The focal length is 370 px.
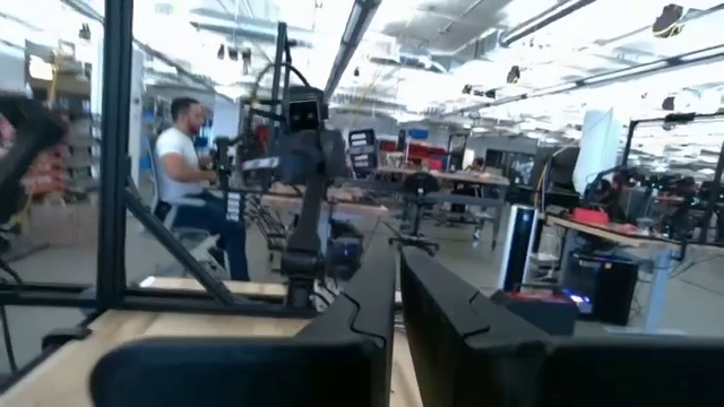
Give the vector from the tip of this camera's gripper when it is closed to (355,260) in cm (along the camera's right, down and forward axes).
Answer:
(-4.3, 40.0, 245.4)

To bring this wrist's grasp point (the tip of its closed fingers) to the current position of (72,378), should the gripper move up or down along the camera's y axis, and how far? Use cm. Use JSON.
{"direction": "down", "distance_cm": 22.0}

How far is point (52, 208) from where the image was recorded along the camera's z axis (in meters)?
3.081

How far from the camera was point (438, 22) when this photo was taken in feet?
14.039

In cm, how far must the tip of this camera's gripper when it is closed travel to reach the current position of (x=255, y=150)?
38.3

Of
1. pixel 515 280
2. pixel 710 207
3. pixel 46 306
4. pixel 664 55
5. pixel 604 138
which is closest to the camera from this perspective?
pixel 46 306

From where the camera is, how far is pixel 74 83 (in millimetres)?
3828

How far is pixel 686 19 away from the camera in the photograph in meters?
3.582

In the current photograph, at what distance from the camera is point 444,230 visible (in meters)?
4.881

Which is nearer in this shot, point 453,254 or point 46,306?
point 46,306

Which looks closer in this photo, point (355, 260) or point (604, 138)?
point (355, 260)

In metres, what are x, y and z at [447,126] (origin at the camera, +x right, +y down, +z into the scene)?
(1.185, -1.014, 5.010)

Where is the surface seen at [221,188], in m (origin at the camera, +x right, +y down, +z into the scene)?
(-0.844, -0.074, 2.224)

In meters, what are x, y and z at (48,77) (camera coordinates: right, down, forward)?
(-3.222, -1.268, 3.758)

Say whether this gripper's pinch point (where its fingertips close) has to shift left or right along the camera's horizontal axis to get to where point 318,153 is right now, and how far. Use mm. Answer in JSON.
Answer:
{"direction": "left", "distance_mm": 63}

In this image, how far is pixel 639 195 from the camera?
3204 mm

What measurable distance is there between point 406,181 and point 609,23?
272.7 centimetres

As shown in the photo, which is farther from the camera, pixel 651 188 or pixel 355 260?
pixel 651 188

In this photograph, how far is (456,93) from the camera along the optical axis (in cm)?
493.2

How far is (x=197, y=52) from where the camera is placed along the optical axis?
4.415 meters

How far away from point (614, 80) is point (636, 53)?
0.353m

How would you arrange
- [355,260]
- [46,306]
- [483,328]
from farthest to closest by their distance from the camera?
[355,260] > [46,306] > [483,328]

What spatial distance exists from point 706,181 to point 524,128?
221.1 cm

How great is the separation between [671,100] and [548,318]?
12.088ft

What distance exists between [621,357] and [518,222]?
2.405 metres

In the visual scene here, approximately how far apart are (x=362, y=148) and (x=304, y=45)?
4.225 metres

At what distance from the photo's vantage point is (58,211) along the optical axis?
3.084 metres
